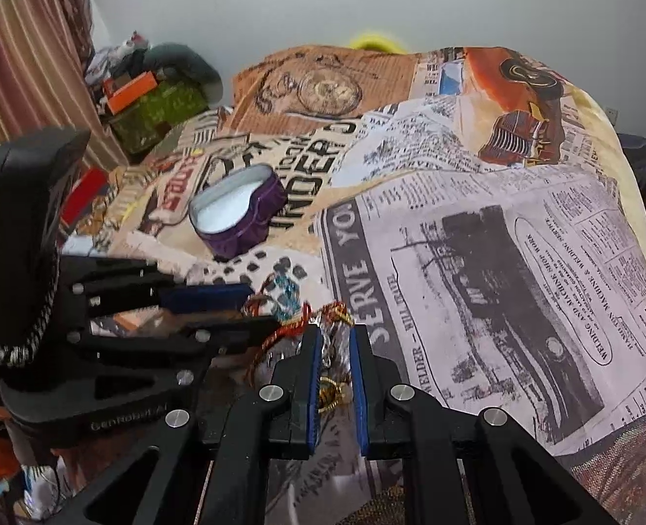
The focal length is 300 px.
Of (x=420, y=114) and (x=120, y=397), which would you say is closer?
(x=120, y=397)

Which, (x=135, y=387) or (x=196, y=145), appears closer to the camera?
(x=135, y=387)

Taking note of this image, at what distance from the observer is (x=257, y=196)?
269mm

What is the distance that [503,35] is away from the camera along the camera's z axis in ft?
2.726

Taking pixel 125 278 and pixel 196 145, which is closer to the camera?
pixel 125 278

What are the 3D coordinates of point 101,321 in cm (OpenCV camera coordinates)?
(-22.9, 6.1, 24.5)

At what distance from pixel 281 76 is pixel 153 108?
1150 millimetres

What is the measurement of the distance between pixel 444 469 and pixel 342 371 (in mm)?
89

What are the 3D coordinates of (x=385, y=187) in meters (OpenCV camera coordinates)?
(0.049, -0.060, 0.233)

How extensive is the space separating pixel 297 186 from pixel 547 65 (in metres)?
1.383

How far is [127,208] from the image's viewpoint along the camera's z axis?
2.456ft

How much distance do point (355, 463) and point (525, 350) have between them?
108 millimetres

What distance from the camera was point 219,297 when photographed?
16.9 centimetres

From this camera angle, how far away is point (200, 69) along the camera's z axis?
1.316 m

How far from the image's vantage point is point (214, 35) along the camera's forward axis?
1.221 meters

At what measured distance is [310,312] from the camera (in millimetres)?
174

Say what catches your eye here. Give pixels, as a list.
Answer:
- striped curtain [12, 59]

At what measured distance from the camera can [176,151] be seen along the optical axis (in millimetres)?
978
